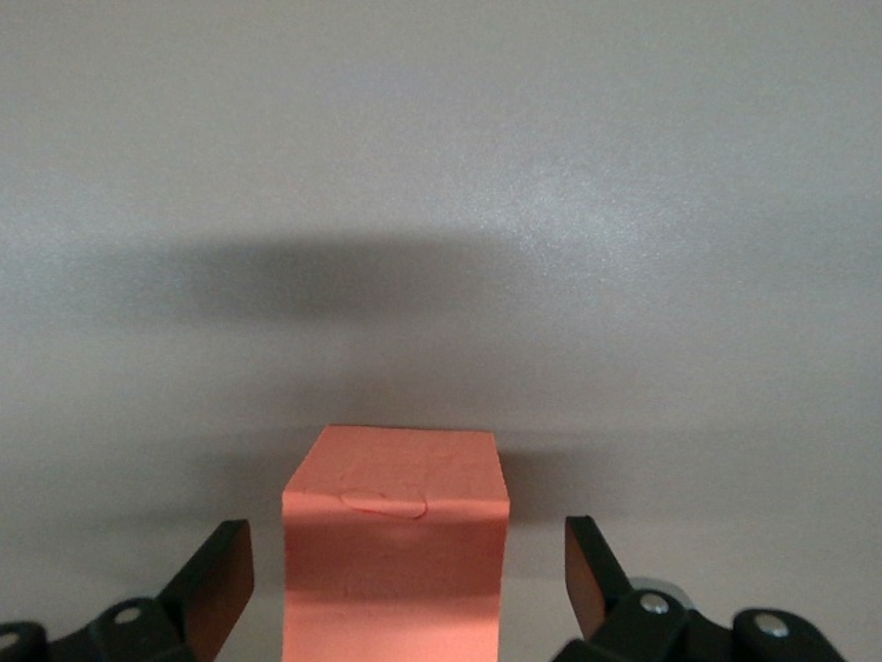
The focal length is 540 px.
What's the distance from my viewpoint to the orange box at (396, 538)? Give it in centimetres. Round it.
15
